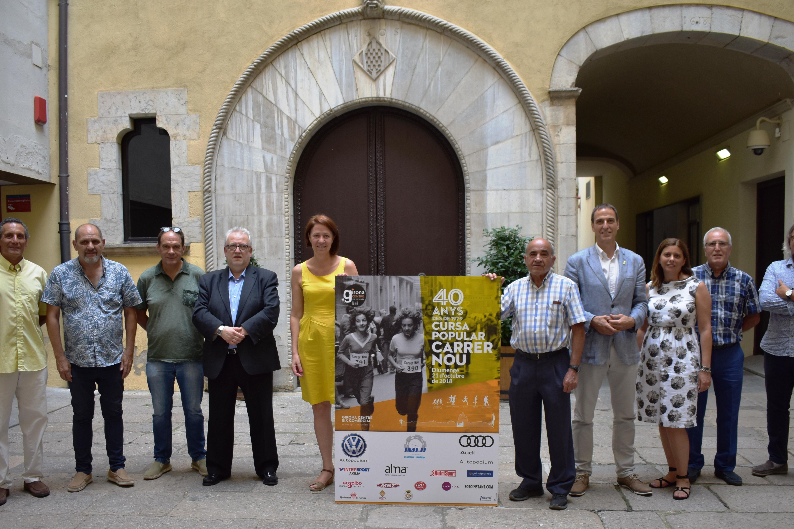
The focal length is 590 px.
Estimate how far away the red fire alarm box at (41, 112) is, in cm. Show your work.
Edge pixels: (40, 96), (40, 124)
True size ≈ 36.1 cm
Apparent size = 124 - 96 = 28 px
Depth = focal length × true size / apparent size = 590 × 36.1 / 28 = 760.7 cm
